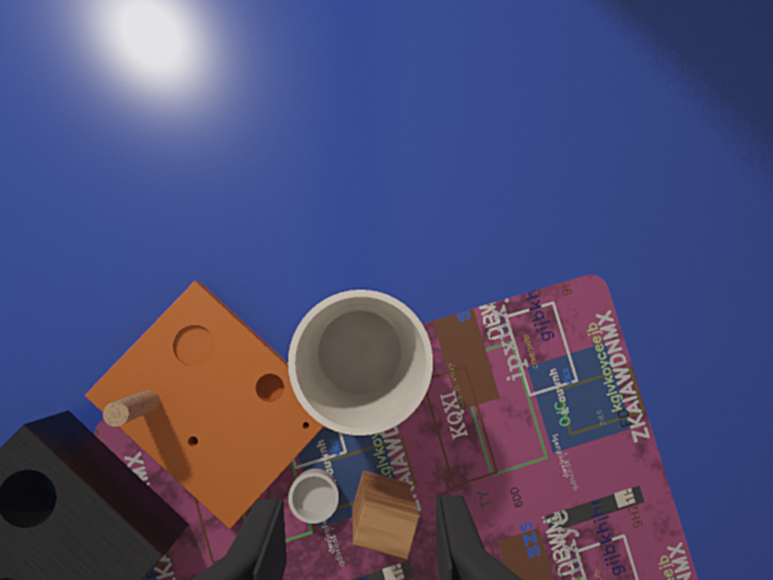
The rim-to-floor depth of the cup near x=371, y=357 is 8 cm.
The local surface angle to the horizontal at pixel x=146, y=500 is 90 deg.
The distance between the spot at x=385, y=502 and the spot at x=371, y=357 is 9 cm.
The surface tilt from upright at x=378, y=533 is 90 deg.
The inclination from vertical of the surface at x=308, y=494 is 90 deg.
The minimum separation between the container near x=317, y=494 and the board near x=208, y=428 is 1 cm.
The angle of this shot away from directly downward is 4 deg.
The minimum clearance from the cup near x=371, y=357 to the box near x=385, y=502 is 4 cm.
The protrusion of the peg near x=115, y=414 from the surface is 5 cm.
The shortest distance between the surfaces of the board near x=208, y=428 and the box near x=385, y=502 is 4 cm.
